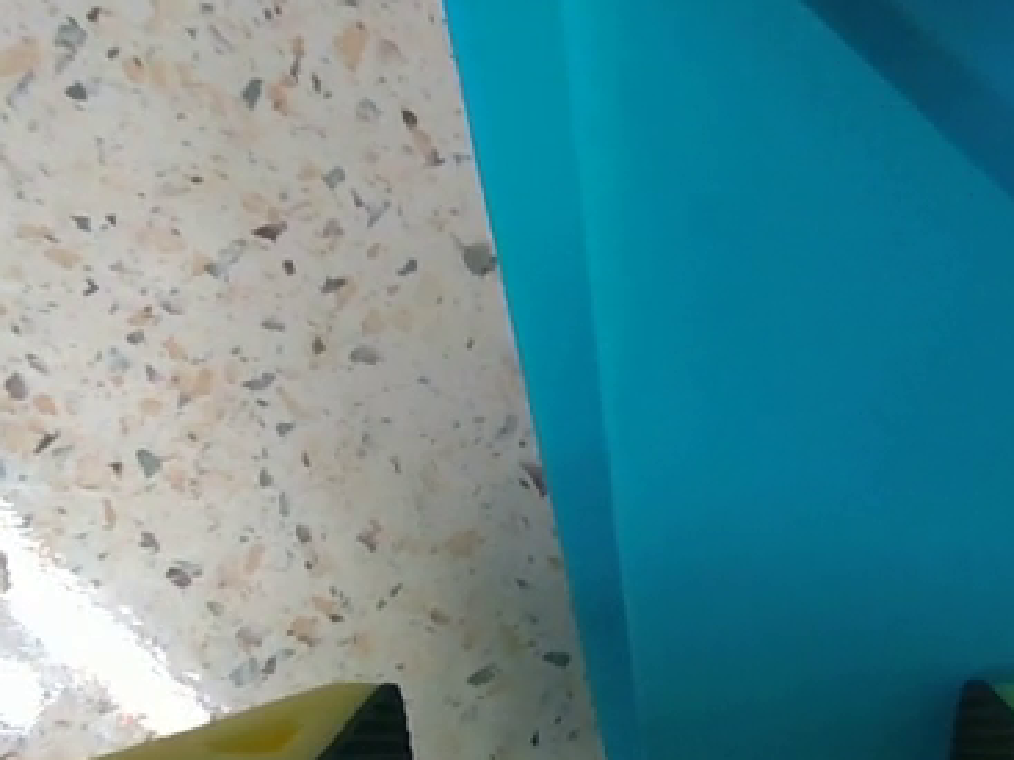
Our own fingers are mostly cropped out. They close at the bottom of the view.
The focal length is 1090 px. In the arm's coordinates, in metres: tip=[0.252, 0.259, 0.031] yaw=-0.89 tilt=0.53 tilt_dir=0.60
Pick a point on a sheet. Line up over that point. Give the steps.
Sheet: at (885, 382)
Where the gripper would land: (677, 704)
Error right in the picture ~ 0.019 m
Error up in the picture ~ 0.031 m
Picture right, in the arm's axes = (cos(yaw), sin(yaw)) = (cos(-0.89), sin(-0.89)) = (0.629, -0.777)
Picture up, in the arm's axes = (-sin(yaw), cos(yaw)) = (0.777, 0.629)
Move = error right * picture right + error up * picture up = 0.019 * (0.629, -0.777) + 0.031 * (0.777, 0.629) = (0.036, 0.005) m
Target = tip + move = (0.252, 0.259) + (0.036, 0.005) = (0.288, 0.264) m
Distance to move = sqrt(0.036**2 + 0.005**2) = 0.036 m
Lined up before moving (within 0.02 m)? 0.036 >= 0.02, so no
